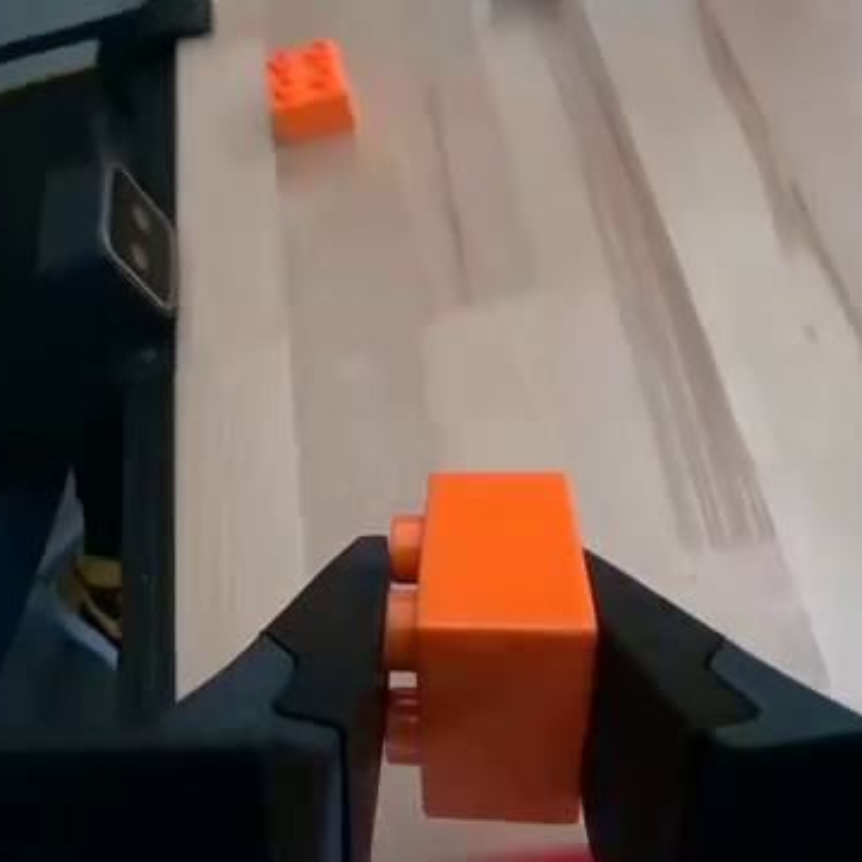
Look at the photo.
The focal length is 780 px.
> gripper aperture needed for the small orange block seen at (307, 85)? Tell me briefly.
I'd estimate 1.3 inches.
